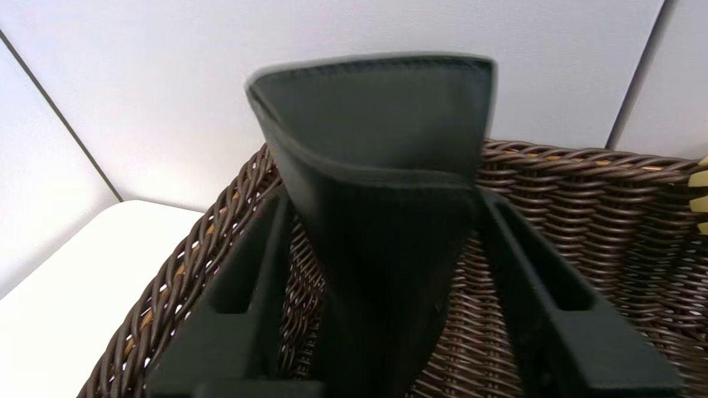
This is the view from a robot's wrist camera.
Which sits in front relative to the camera, point <3, 294> or the white panelled wall seen at <360, 25>? Use a full sentence.
Of point <3, 294> and the white panelled wall seen at <360, 25>, the shallower in depth is the white panelled wall seen at <360, 25>.
What is the depth value of point <331, 43>? Give it in m. Use a full sentence.
Point <331, 43> is at a depth of 0.200 meters.
How far back from the lens is point <291, 326>? Give it in m. Use a full sentence.
The z-distance from the camera to point <291, 326> is 0.221 meters.
Find which of point <657, 107> and point <147, 271> lies farther from the camera. Use a full sentence.
In this photo, of point <657, 107> and point <147, 271>, the more distant one is point <147, 271>.
